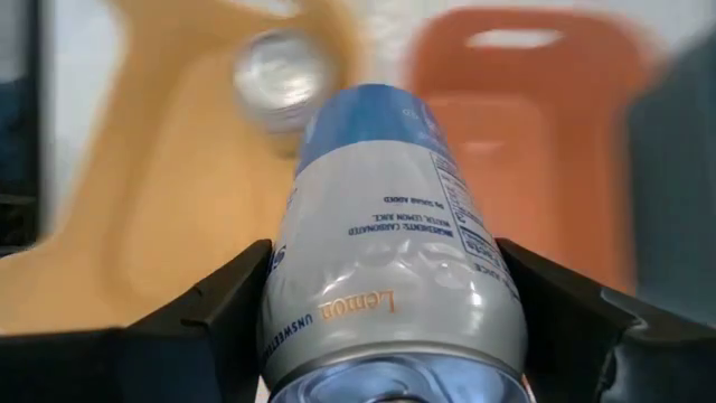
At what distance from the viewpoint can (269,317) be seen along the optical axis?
79 millimetres

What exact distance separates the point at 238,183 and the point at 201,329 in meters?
0.289

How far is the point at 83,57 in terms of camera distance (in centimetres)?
34.5

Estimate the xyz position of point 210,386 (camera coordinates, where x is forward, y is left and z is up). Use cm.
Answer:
(7.0, 2.8, -3.6)

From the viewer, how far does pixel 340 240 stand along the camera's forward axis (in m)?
0.081

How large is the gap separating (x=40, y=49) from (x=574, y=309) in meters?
0.468

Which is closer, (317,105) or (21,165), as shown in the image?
(317,105)

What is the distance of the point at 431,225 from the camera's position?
0.083m

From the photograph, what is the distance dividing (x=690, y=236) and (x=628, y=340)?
30.4 cm

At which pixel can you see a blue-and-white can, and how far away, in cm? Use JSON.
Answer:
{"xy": [385, 252], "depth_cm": 7.7}

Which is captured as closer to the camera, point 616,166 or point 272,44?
point 272,44

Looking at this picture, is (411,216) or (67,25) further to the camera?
(67,25)

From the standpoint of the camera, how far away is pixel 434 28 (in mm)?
236

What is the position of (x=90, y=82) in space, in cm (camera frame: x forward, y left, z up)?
(34.3, 25.4, 11.5)

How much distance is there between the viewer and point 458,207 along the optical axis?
0.303 ft

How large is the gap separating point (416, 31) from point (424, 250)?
344mm

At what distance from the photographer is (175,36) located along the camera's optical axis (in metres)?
0.344

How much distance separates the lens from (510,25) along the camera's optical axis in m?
0.250
